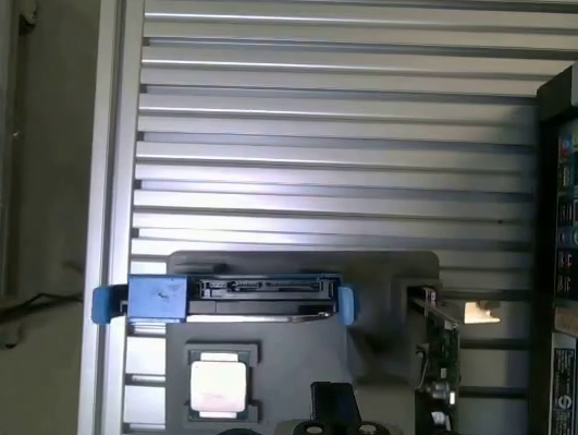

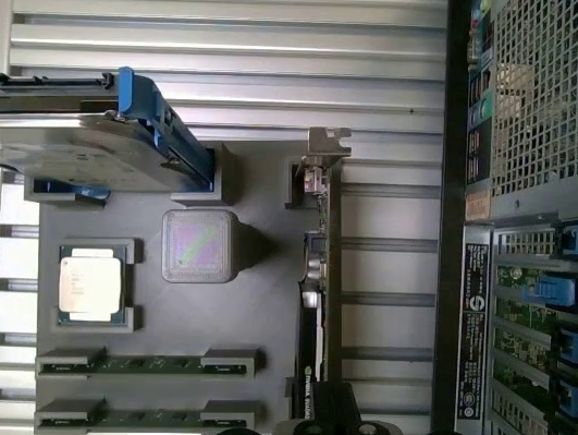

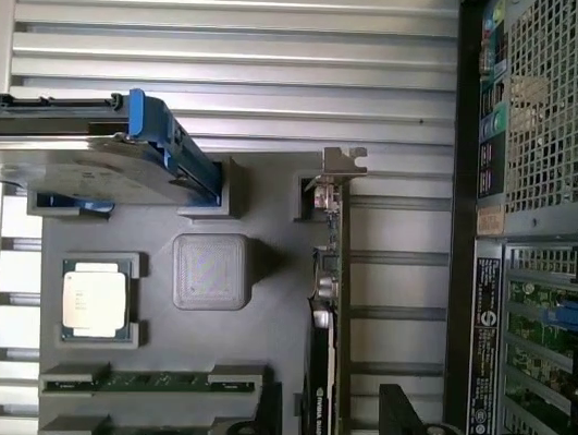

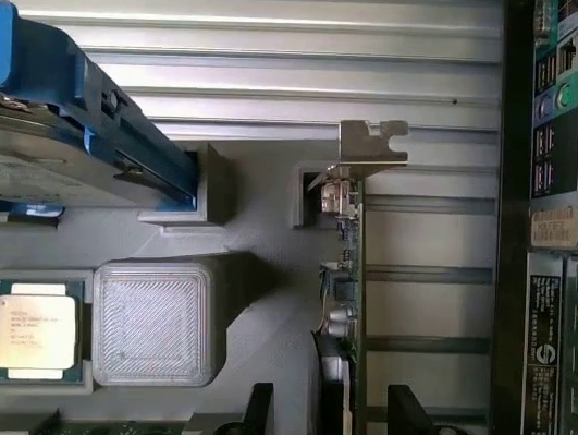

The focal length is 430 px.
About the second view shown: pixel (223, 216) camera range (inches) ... 6.6
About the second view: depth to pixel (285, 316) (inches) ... 12.0
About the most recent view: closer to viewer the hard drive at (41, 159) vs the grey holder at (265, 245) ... hard drive
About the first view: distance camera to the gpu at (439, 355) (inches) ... 11.0
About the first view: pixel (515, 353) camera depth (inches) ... 13.3
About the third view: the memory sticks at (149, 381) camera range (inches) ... 11.1
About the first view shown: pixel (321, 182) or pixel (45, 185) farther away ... pixel (45, 185)
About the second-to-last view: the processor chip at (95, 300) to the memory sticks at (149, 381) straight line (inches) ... 2.6
